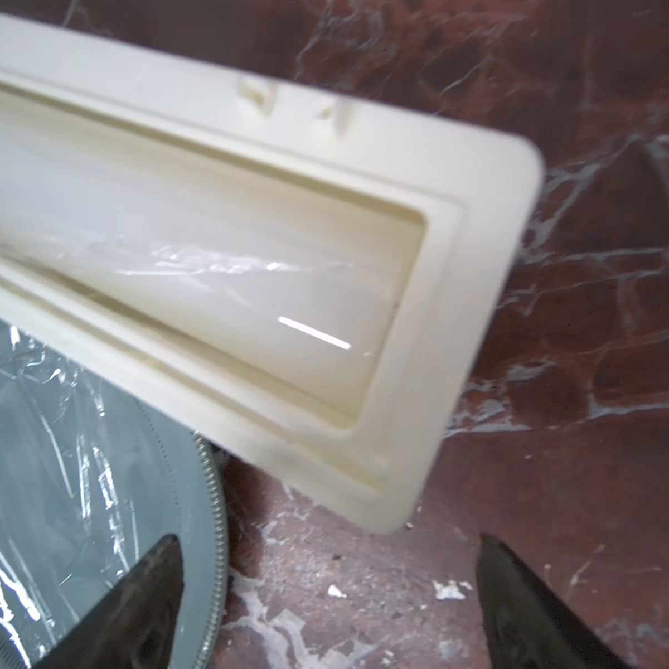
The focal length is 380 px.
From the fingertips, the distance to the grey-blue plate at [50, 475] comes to 18.8 centimetres.
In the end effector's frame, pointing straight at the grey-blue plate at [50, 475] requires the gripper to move down.
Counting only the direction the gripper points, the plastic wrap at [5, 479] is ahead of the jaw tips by 9.3 centimetres.
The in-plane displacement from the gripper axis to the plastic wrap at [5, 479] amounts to 18.4 centimetres left and 7.5 centimetres down.
